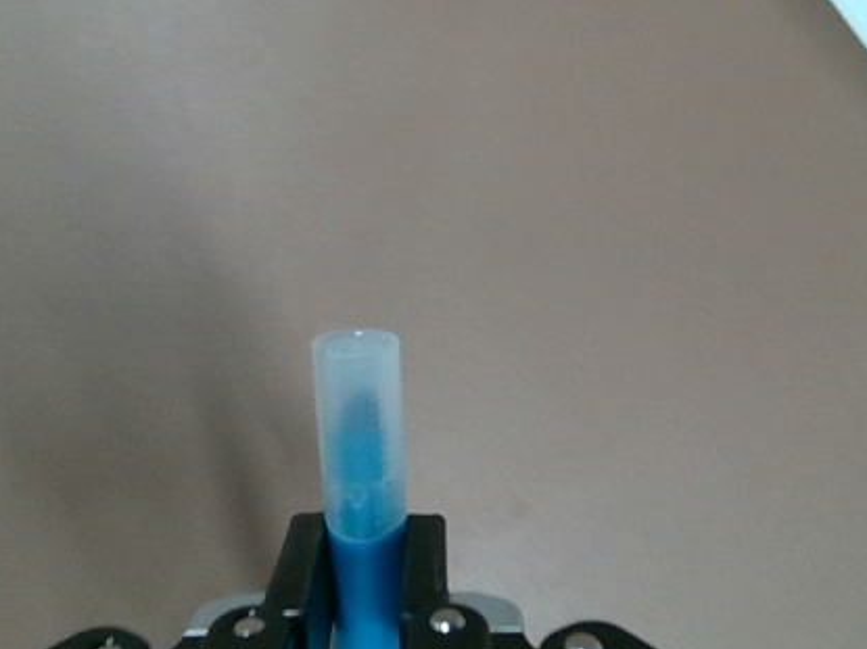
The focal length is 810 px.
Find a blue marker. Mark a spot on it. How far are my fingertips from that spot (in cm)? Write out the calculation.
Where the fingertips would meet: pixel (367, 562), depth ~ 16.4 cm
Blue marker: pixel (358, 364), depth ~ 13.8 cm
Ahead = object depth - fingertip depth = 13.8 - 16.4 = -2.6 cm
Right of the fingertips ~ 0.0 cm
Down from the fingertips ~ -4.3 cm
Distance = sqrt(ahead**2 + right**2 + down**2) = sqrt((-2.6)**2 + 0.0**2 + (-4.3)**2) = 5.0 cm
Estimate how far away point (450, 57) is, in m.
0.393
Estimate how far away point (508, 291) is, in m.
0.362
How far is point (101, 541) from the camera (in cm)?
32.0
